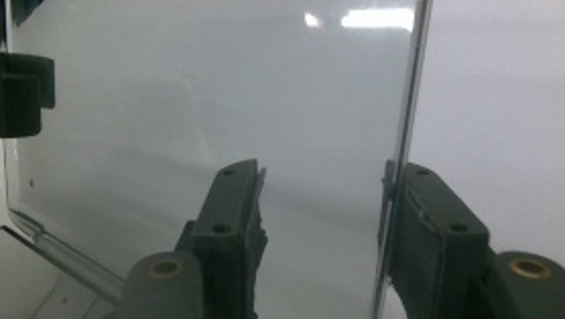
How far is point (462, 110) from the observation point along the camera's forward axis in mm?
197

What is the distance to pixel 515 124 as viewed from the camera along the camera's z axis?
183 millimetres

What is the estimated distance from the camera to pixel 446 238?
0.071 meters

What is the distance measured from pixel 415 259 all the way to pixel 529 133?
0.126 metres

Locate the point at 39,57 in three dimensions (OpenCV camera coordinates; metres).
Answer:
(-0.107, -0.045, 0.195)

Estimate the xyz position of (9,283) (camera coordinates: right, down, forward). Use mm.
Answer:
(-129, 59, 207)

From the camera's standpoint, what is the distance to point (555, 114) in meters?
0.179

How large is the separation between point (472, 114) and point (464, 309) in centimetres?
13.9

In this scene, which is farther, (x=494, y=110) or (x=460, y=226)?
(x=494, y=110)

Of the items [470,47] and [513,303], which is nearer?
[513,303]

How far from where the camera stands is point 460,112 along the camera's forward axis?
197mm

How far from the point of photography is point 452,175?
0.591ft

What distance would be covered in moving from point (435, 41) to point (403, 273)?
17.2 centimetres

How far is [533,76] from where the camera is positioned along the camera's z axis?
19.3 centimetres

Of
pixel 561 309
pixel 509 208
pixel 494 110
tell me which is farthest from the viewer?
pixel 494 110

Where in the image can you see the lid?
[210,78]

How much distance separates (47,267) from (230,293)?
0.610 ft

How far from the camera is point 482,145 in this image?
183mm
